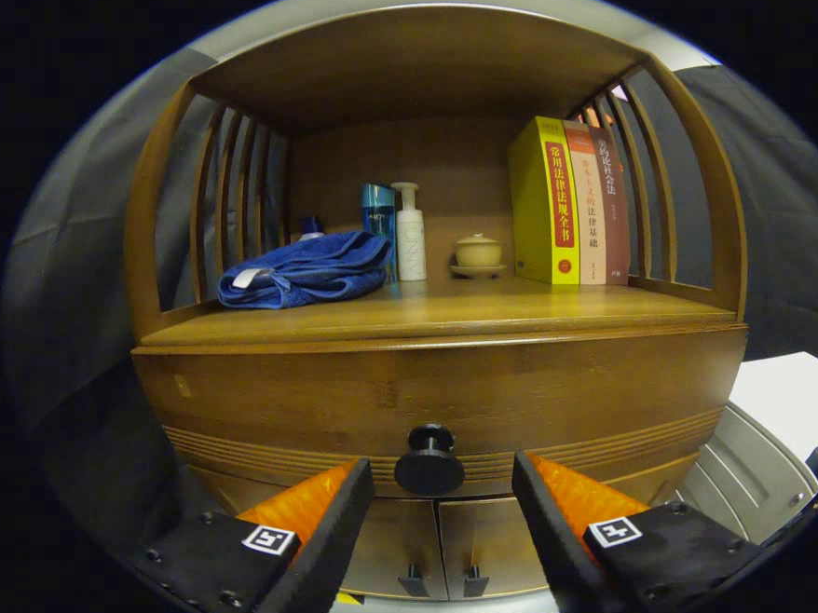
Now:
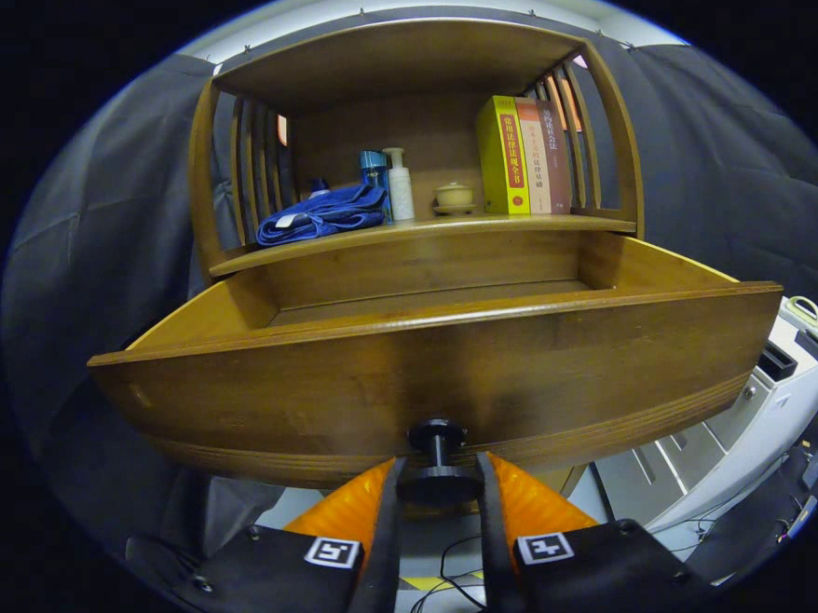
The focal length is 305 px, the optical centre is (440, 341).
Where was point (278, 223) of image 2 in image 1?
[236, 280]
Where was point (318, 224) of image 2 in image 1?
[283, 290]
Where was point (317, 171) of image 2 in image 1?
[312, 208]
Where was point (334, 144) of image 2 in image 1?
[337, 174]
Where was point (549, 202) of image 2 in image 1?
[604, 269]
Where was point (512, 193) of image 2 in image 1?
[559, 254]
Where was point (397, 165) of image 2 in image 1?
[408, 206]
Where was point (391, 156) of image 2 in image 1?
[402, 194]
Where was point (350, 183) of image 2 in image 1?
[349, 225]
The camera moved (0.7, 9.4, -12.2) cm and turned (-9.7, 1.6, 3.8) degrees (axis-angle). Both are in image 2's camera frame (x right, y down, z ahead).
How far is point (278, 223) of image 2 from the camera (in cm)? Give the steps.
Match in image 1: (236, 280)
Lens distortion: too large to triangulate
Estimated depth ≈ 36.0 cm
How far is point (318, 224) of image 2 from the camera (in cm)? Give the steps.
Match in image 1: (283, 290)
Lens distortion: too large to triangulate
Estimated depth ≈ 36.2 cm
